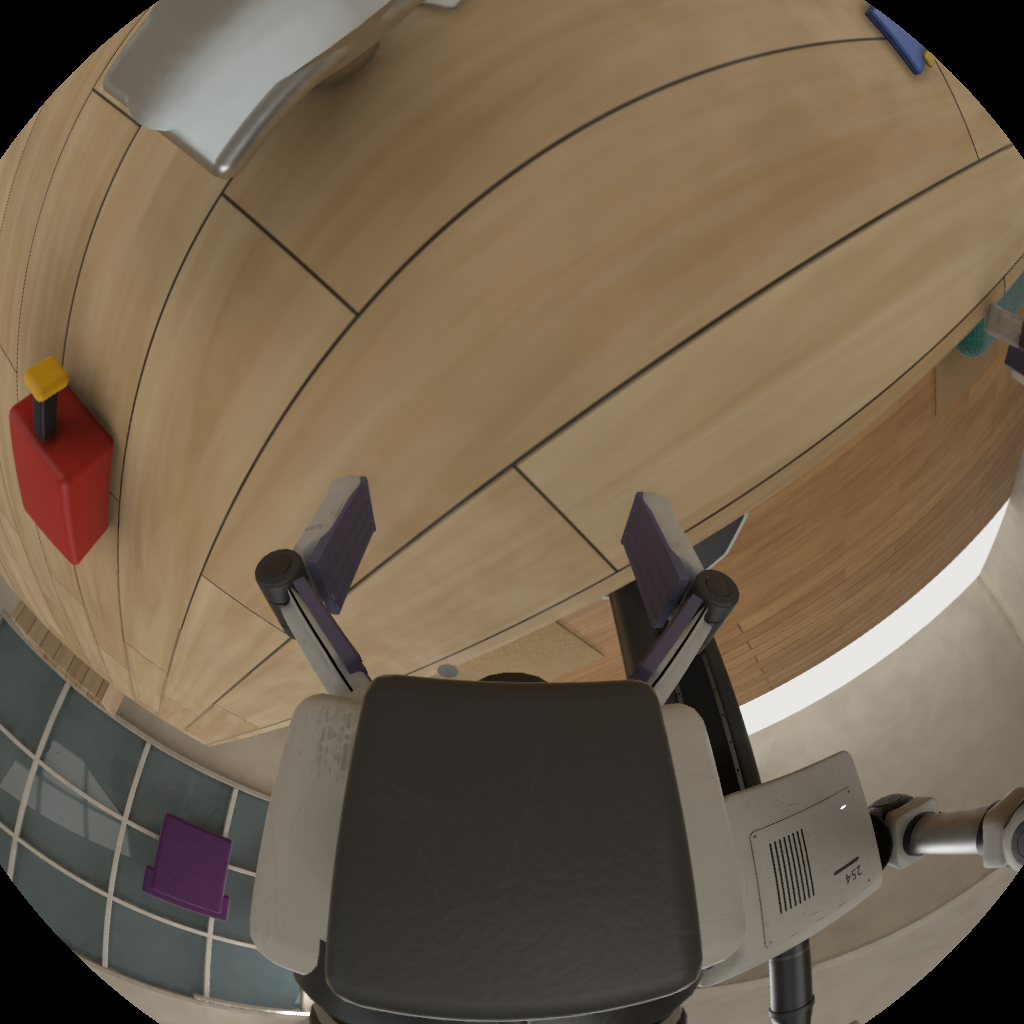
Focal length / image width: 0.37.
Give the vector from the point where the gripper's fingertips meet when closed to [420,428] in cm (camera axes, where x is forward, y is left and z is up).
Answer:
(3.1, 3.8, 3.7)

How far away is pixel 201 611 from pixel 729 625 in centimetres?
204.6

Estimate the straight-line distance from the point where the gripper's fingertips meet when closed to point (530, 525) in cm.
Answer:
6.8

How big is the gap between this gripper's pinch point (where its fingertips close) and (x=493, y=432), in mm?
48

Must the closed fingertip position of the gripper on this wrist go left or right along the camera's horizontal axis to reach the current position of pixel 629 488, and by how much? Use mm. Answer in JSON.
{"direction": "right", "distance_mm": 65}

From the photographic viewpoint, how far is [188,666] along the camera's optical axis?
1.203 feet

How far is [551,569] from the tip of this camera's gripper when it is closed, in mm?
98

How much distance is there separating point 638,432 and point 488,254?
10.4 centimetres

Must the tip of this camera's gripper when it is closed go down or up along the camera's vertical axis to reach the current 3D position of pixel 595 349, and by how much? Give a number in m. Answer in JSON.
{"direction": "up", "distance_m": 0.067}

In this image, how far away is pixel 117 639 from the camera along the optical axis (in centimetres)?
36.6

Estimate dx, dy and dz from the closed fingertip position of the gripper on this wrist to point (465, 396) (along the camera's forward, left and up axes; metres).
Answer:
(0.021, 0.016, 0.049)

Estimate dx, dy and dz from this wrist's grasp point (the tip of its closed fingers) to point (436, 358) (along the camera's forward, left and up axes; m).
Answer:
(0.010, 0.028, 0.064)

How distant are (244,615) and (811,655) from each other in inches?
126.21

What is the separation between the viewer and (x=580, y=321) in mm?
137

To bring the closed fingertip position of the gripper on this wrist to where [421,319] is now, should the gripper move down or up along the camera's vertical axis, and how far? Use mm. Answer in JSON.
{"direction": "up", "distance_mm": 77}

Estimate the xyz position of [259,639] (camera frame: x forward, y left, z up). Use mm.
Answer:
(290, 243, -123)

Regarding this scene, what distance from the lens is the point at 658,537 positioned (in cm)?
11.2

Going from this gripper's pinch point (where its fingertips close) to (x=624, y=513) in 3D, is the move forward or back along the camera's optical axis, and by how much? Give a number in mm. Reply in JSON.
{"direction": "forward", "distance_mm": 61}

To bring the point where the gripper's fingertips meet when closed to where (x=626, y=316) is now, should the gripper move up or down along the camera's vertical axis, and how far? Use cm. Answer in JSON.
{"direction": "up", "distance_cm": 7.9}

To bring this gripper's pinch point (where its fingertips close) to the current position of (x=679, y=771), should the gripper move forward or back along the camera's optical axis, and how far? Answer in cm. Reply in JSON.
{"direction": "back", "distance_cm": 9.3}
